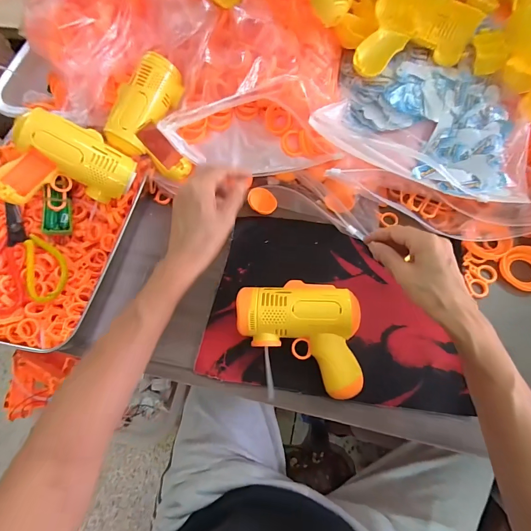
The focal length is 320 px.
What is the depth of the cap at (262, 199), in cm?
47.9
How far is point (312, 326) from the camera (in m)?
0.343
